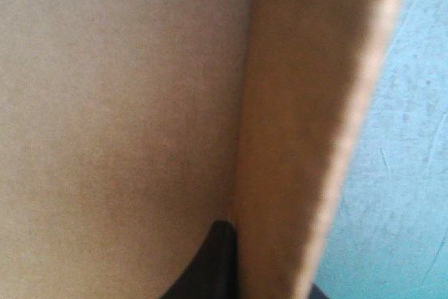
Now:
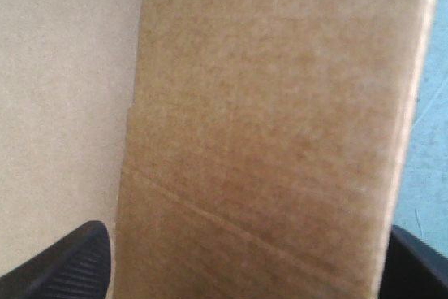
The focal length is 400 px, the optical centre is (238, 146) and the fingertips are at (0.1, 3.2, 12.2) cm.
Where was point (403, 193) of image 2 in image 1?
[369, 134]
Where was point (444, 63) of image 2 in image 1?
[400, 11]
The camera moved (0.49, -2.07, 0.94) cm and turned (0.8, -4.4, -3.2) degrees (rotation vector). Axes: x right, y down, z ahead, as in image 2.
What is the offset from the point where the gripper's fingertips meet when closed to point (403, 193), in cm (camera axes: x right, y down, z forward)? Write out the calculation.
Same point in image 1: (369, 134)
Lens distortion: small
Without the rotation = (369, 134) rotated by (-0.8, 4.4, 3.2) degrees = (404, 148)
Disparity in y = 148 - 193 = -45 px
Pixels from centre = 148 - 146 = 2 px
Depth = (focal length × move down - pixels from centre × move ahead) / disparity = (400 × (-2.07) - 2 × 0.94) / (-45) = (-828 - 1.88) / (-45) = -829.88 / (-45) = 18.4 cm
Right of the camera = (x - centre x) × depth / focal length = (403 - 238) × 18.4 / 400 = 7.6 cm
Down from the camera = (y - centre y) × depth / focal length = (193 - 146) × 18.4 / 400 = 2.2 cm
Offset = (right, down, depth) - fingertips = (7.6, 2.2, 18.4) - (0.1, 3.2, 12.2) = (7.5, -1.0, 6.2) cm
Between the fingers? no
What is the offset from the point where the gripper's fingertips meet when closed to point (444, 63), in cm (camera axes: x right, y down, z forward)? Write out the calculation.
Same point in image 1: (400, 11)
Lens distortion: small
Without the rotation = (400, 11) rotated by (-0.8, 4.4, 3.2) degrees = (444, 23)
Disparity in y = 23 - 63 = -40 px
Pixels from centre = 23 - 146 = -123 px
Depth = (focal length × move down - pixels from centre × move ahead) / disparity = (400 × (-2.07) - (-123) × 0.94) / (-40) = (-828 - (-115.62)) / (-40) = -712.38 / (-40) = 17.8 cm
Right of the camera = (x - centre x) × depth / focal length = (444 - 238) × 17.8 / 400 = 9.2 cm
Down from the camera = (y - centre y) × depth / focal length = (63 - 146) × 17.8 / 400 = -3.7 cm
Offset = (right, down, depth) - fingertips = (9.2, -3.7, 17.8) - (0.1, 3.2, 12.2) = (9.1, -6.9, 5.6) cm
Between the fingers? no
